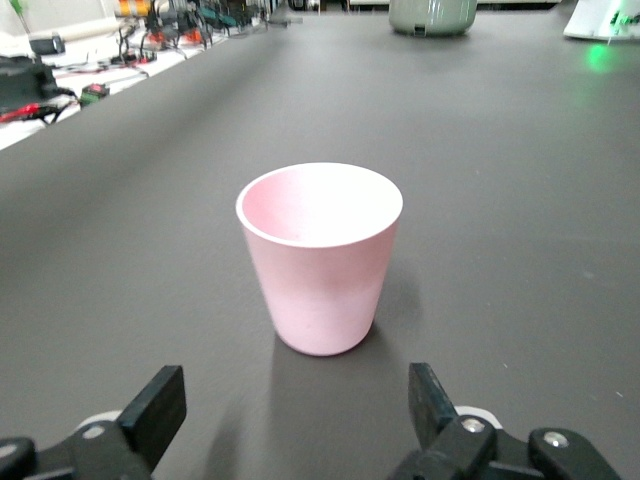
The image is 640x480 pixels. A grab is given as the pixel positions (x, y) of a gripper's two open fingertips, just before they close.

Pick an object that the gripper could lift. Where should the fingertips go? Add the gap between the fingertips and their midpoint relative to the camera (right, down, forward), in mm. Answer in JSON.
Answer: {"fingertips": [[231, 249], [408, 244]], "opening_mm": 90, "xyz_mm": [-1, 1, 197]}

